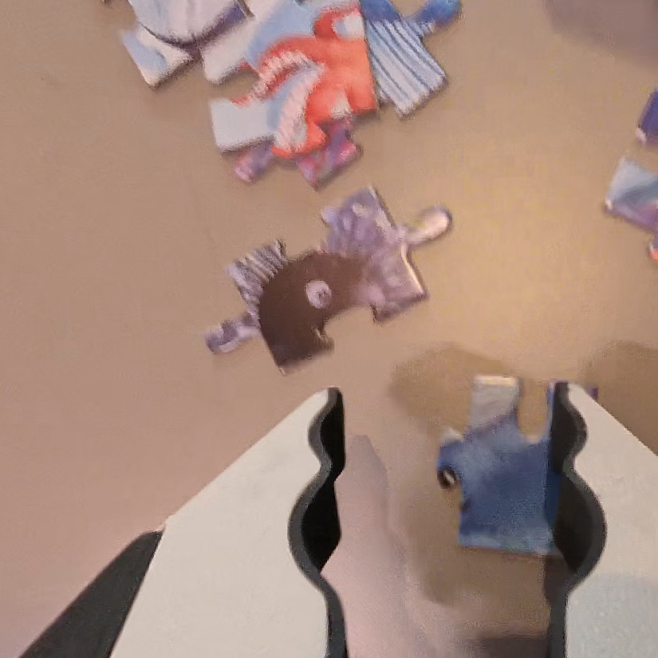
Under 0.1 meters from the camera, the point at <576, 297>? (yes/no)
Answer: No.
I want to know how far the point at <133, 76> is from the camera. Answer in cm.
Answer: 21.9 centimeters.
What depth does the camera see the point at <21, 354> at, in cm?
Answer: 21.1 centimeters.
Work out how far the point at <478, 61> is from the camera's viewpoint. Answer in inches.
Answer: 7.5 inches.
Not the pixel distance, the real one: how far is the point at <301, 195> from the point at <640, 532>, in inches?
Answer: 5.5 inches.
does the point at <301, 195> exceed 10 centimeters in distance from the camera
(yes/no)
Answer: Yes.
